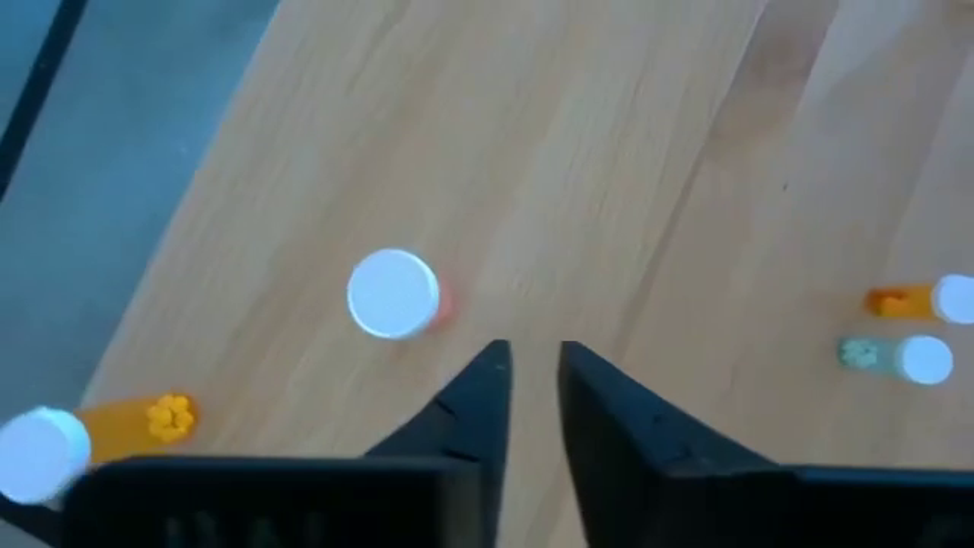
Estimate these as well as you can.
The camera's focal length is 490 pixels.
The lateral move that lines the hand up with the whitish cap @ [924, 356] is 235 mm to the right.
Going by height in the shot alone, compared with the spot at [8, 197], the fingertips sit lower.
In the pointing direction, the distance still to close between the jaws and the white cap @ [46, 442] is 24 mm.
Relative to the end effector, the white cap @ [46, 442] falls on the left.
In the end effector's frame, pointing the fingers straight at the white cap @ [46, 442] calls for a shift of 144 mm to the left and 41 mm down.
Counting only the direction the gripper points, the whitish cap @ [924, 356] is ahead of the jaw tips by 149 mm.
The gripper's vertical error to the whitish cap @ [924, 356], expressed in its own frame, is 81 mm down.
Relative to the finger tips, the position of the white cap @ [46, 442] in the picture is lower.
